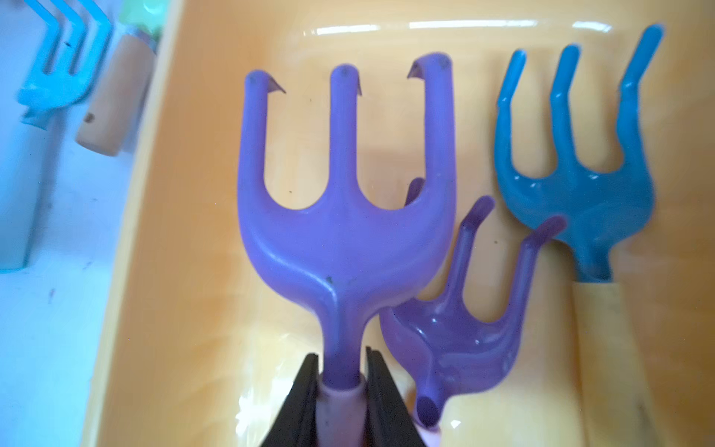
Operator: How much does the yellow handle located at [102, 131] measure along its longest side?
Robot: ~8.8 cm
